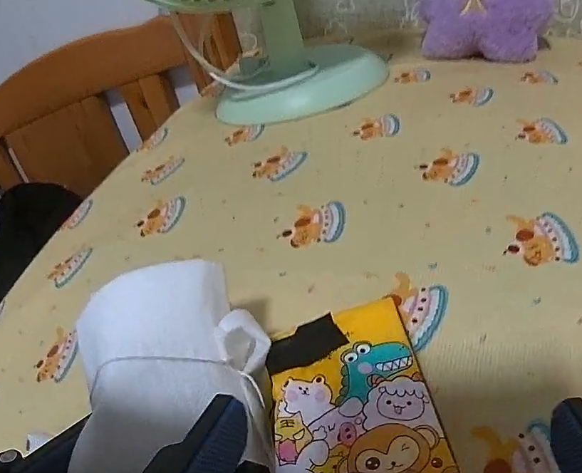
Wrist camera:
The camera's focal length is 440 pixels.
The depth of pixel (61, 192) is 70.7 cm.
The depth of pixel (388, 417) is 11.4 cm.
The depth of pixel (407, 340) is 13.3 cm.
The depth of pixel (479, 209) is 21.0 cm.
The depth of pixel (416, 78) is 37.9 cm.
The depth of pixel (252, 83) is 39.9 cm.
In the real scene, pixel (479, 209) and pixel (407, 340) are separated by 10.9 cm, point to point.
